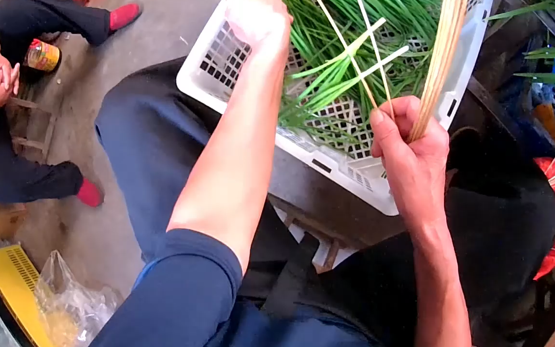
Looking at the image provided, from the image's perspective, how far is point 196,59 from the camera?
384 millimetres

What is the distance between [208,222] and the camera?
0.249 metres

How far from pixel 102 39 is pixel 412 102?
40.32 inches

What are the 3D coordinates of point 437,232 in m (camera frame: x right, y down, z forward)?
(0.152, 0.054, 0.246)

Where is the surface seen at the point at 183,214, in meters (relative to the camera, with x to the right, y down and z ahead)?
(-0.085, 0.037, 0.256)

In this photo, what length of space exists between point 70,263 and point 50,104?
2.182 ft

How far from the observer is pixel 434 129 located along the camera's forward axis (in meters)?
0.237

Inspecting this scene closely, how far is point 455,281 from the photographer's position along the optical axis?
0.832 ft

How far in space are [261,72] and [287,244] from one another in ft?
0.816

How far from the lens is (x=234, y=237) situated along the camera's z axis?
0.858 feet

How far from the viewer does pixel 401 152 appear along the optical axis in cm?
24.7

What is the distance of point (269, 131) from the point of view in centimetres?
32.2

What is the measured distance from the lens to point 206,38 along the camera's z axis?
38.0 cm

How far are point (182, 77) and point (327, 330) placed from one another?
369mm

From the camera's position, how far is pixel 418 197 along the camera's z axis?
9.53 inches

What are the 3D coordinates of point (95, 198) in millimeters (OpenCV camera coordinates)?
(-605, 84, 856)
